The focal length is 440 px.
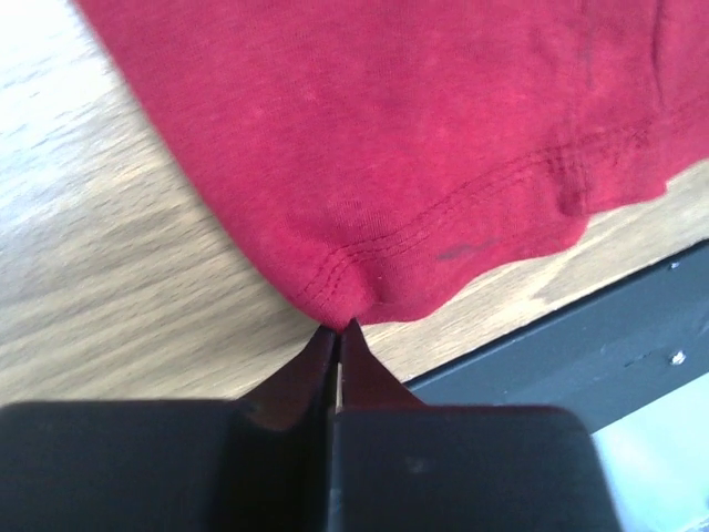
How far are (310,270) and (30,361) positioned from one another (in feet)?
0.270

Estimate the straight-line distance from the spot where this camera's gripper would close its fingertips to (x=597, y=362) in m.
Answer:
0.160

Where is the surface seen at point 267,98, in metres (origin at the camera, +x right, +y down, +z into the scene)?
(-0.021, -0.041, 0.102)

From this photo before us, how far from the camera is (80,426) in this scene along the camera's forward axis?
0.106 ft

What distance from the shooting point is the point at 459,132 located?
123 millimetres

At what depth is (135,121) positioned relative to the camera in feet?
0.318

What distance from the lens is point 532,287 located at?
17.9 centimetres

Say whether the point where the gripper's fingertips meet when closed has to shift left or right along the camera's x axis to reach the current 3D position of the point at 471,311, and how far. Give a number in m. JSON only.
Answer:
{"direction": "right", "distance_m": 0.052}

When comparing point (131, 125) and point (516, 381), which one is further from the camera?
point (516, 381)

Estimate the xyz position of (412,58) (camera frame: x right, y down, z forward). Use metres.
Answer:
(0.014, -0.053, 0.107)

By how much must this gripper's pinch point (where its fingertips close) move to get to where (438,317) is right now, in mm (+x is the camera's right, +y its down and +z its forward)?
(38, -1, 20)

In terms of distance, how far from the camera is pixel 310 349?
0.363 ft

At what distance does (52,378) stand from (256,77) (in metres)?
0.104

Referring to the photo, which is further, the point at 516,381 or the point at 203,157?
the point at 516,381

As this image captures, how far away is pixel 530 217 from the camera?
14.6 cm

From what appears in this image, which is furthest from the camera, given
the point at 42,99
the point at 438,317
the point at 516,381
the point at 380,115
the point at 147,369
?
the point at 516,381

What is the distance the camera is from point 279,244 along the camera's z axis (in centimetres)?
12.1

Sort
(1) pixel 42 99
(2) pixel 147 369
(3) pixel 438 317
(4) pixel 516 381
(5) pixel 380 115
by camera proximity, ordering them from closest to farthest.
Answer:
(1) pixel 42 99, (5) pixel 380 115, (2) pixel 147 369, (3) pixel 438 317, (4) pixel 516 381

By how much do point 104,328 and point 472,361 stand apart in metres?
0.143

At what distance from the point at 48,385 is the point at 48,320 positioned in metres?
0.024

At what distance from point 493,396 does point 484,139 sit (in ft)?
0.444

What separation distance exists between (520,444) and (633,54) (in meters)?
0.140

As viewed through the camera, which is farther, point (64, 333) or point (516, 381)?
point (516, 381)

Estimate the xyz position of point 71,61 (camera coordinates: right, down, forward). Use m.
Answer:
(-0.058, -0.043, 0.087)

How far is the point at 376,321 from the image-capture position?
0.502 feet

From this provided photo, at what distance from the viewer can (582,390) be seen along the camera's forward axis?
242 mm

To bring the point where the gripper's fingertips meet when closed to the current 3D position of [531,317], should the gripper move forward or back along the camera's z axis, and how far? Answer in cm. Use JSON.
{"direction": "forward", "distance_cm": 4.1}
